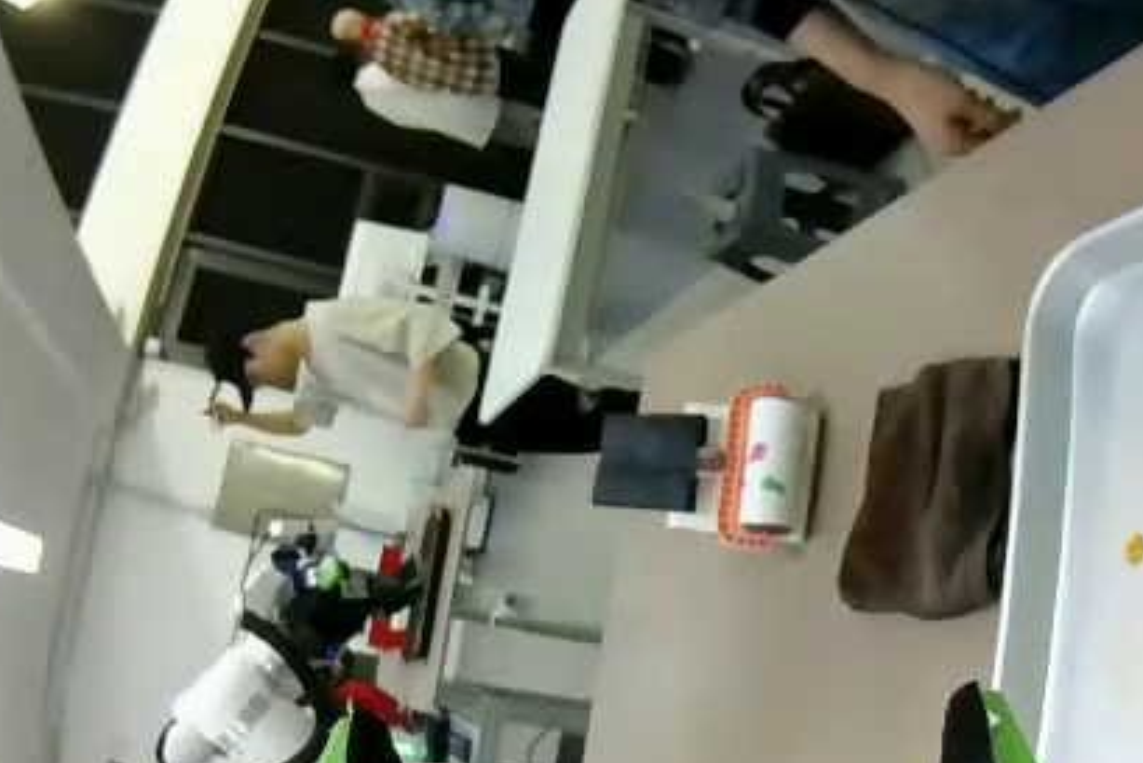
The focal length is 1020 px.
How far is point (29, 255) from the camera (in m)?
3.400
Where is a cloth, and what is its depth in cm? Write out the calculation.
Pixel: (934, 484)
Endpoints: (916, 619), (940, 363)
Apparent size = sqrt((940 - 916)^2 + (619 - 363)^2) = 257 px
Actual size: about 16.4 cm
Distance from the camera = focal length * actual size / apparent size = 1020 * 16.4 / 257 = 65.1 cm
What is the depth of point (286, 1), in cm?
581.8
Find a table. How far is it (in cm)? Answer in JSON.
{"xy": [797, 680], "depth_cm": 75.9}
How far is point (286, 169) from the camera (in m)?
5.811
